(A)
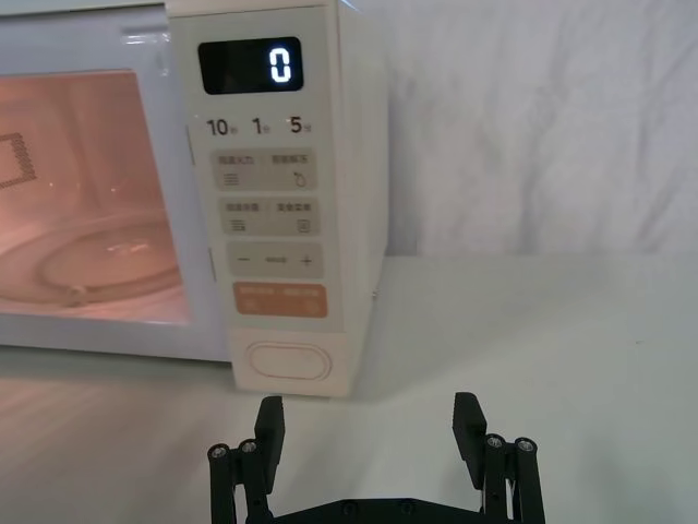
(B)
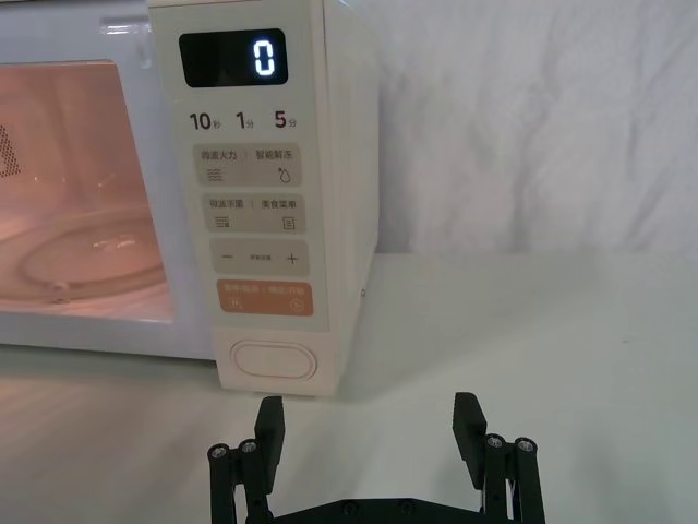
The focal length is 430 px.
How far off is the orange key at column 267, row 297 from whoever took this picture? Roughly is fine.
26 cm.
